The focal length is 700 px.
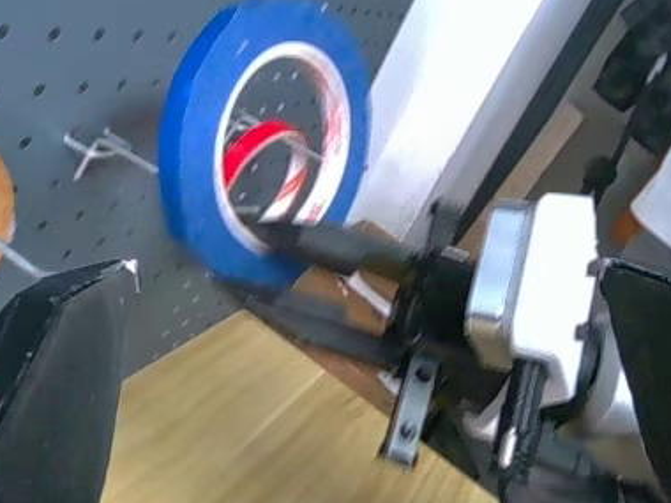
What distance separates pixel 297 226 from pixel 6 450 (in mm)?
203

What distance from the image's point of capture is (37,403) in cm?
7.0

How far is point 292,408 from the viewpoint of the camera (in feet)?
1.785

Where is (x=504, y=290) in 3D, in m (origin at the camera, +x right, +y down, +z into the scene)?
(0.048, 0.011, 0.199)

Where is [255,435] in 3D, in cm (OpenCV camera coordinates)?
(-5.8, 13.2, 50.5)

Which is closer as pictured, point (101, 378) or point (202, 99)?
point (101, 378)

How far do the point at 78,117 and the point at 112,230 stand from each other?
0.276ft

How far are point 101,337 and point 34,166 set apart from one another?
23.1cm

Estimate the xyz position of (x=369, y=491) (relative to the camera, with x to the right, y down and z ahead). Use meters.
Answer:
(0.025, 0.173, 0.510)

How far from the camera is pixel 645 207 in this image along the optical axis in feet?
2.969

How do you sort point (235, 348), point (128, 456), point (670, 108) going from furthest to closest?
point (670, 108) → point (235, 348) → point (128, 456)

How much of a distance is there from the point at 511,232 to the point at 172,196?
10.8 centimetres

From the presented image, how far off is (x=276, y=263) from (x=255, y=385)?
29.7 centimetres

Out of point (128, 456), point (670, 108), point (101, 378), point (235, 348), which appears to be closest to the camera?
point (101, 378)

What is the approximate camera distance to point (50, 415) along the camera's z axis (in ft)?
0.237

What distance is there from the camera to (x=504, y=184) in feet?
4.181

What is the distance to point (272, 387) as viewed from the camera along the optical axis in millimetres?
553

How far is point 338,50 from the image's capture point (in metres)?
0.281

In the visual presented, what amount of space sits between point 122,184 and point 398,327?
173mm

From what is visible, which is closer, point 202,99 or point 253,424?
point 202,99

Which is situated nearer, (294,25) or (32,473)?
(32,473)

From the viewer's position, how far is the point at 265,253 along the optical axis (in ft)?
0.865

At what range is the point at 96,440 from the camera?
0.086 m
